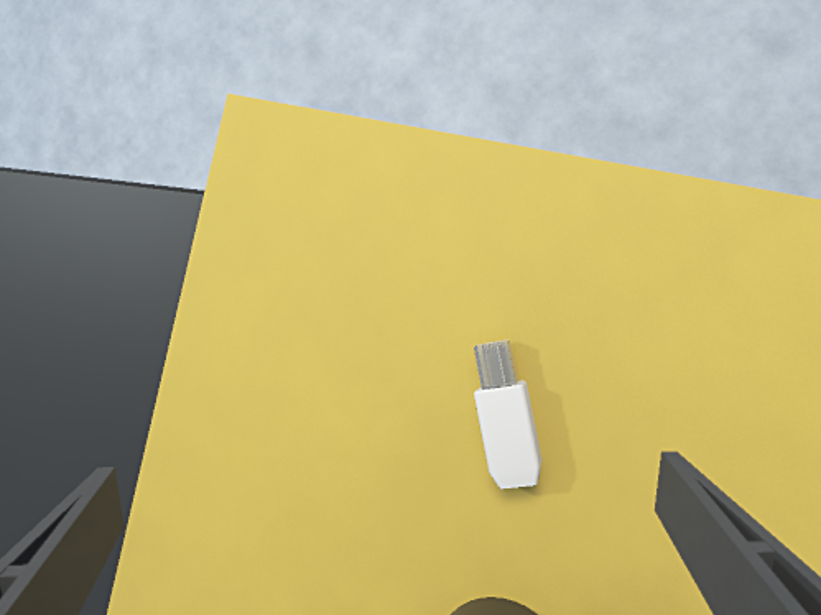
The horizontal offset in the image from the tool tip to the surface at (505, 257) is 0.042 m right.
For the fingers to point right at the surface at (471, 155), the wrist-cam view says move up.
The along-axis distance from the fingertips to the plug works out to 0.090 m.
Moving straight along its axis, the tool tip reaches the level of the surface at (375, 403) after 0.116 m.
Measured from the camera, the surface at (471, 155) is 0.233 m away.
Relative to the jaws, the side-to-side position of the plug is 0.039 m right.
On the wrist cam picture, the surface at (505, 257) is away from where the fingers aim, vertically, by 0.007 m up.
Counting only the direction the gripper points, the surface at (505, 257) is ahead of the jaw tips by 0.119 m.
